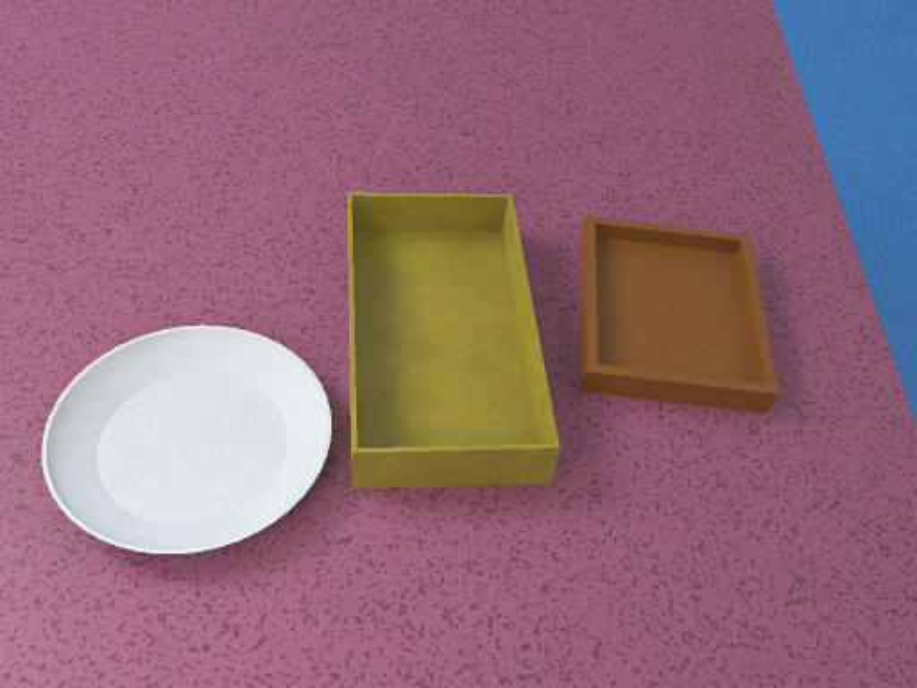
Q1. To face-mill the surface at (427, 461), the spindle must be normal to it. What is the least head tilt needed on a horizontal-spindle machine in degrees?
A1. 0°

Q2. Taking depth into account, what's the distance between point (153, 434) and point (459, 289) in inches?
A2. 11 inches

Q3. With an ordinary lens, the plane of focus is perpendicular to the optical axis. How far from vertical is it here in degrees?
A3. 48°

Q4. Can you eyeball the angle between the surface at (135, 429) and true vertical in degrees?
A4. 90°

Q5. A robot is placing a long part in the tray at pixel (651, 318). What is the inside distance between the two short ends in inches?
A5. 7 inches

